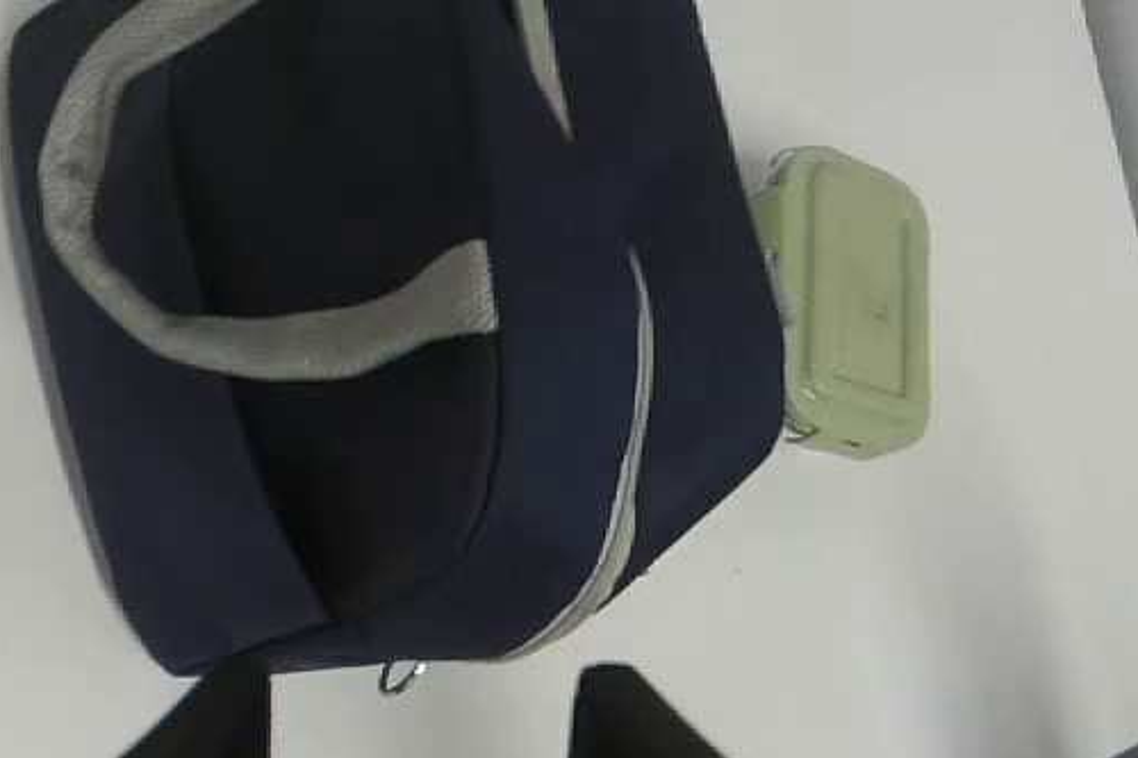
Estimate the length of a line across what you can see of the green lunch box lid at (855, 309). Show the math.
Actual span ≈ 15.0 cm
Opposite edges: (829, 148), (879, 454)
Span in the image = √((879 − 829)² + (454 − 148)²) = 310 px
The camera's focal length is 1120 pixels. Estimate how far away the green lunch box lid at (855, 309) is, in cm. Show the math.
Distance = focal length × actual span ÷ span in the image = 1120 × 15.0 ÷ 310 = 54.2 cm
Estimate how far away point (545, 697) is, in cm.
48.3
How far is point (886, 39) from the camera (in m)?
0.64
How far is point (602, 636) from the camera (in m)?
0.50
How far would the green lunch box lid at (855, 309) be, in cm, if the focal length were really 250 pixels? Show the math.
Distance = focal length × actual span ÷ span in the image = 250 × 15.0 ÷ 310 = 12.1 cm
